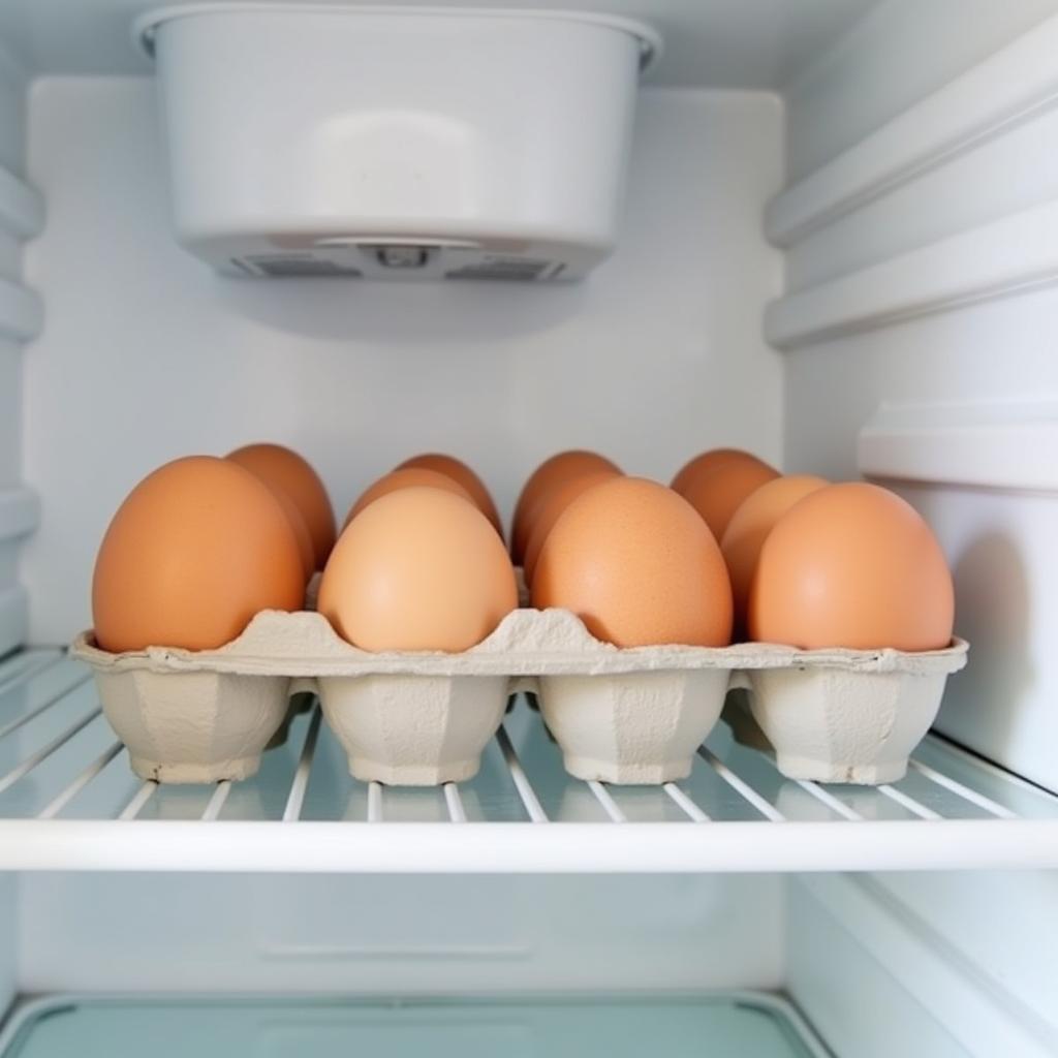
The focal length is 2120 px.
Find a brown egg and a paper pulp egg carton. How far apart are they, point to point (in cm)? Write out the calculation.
Brown egg: pixel (193, 560), depth ≈ 47.9 cm
Paper pulp egg carton: pixel (479, 686), depth ≈ 47.7 cm
Difference in the image plane ≈ 7.1 cm
Depth difference = 47.9 - 47.7 = 0.2 cm
Total distance = √(difference in the image plane² + depth difference²) = √(7.1² + 0.2²) = 7.1 cm
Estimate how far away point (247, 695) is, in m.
0.48
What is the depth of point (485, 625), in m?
0.48
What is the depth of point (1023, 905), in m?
0.50
